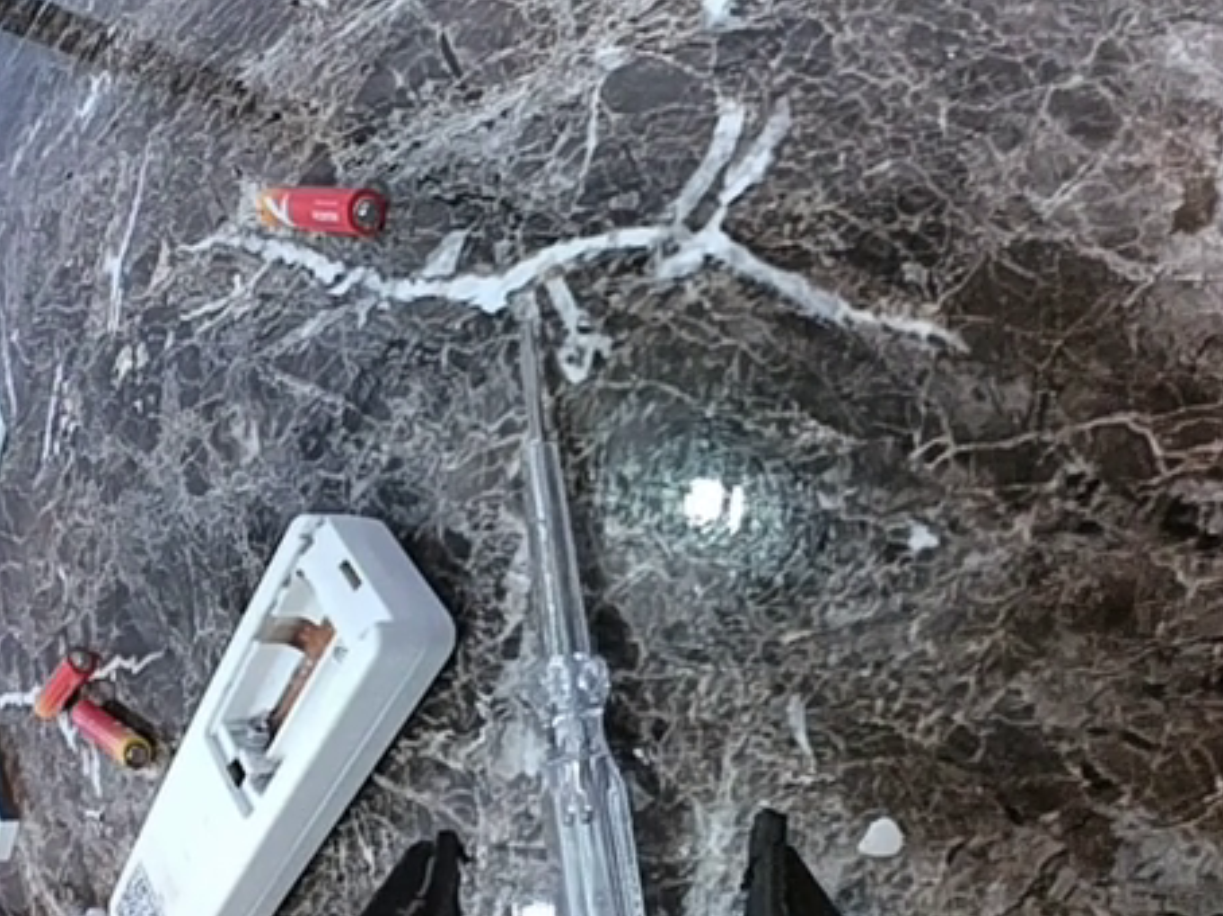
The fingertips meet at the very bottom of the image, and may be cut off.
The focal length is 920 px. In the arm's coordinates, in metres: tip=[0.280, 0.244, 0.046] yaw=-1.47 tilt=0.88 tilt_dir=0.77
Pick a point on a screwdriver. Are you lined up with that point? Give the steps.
Screwdriver: at (602, 906)
Spot straight below the gripper: (759, 817)
Offset right in the picture: about -0.023 m
Offset up in the picture: about -0.016 m
Picture right, in the arm's axes = (cos(yaw), sin(yaw)) = (cos(-1.47), sin(-1.47)) = (0.101, -0.995)
Picture up, in the arm's axes = (-sin(yaw), cos(yaw)) = (0.995, 0.101)
Move = offset right * picture right + offset up * picture up = -0.023 * (0.101, -0.995) + (-0.016) * (0.995, 0.101) = (-0.018, 0.021) m
Goal = tip + move = (0.280, 0.244) + (-0.018, 0.021) = (0.262, 0.265) m
Length of the move = sqrt((-0.018)^2 + 0.021^2) = 0.028 m
Lined up (within 0.02 m)? 0.028 >= 0.02, so no
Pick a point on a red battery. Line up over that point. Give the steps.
Red battery: at (117, 739)
Spot straight below the gripper: (759, 817)
Offset right in the picture: about -0.200 m
Offset up in the picture: about -0.013 m, ignoring height (the point only appears above the landing spot because of the viewpoint)
Picture right, in the arm's axes = (cos(yaw), sin(yaw)) = (cos(-1.47), sin(-1.47)) = (0.101, -0.995)
Picture up, in the arm's axes = (-sin(yaw), cos(yaw)) = (0.995, 0.101)
Move = offset right * picture right + offset up * picture up = -0.200 * (0.101, -0.995) + (-0.013) * (0.995, 0.101) = (-0.033, 0.198) m
Goal = tip + move = (0.280, 0.244) + (-0.033, 0.198) = (0.247, 0.442) m
Length of the move = sqrt((-0.033)^2 + 0.198^2) = 0.201 m
Lined up before moving (within 0.02 m)? 0.201 >= 0.02, so no
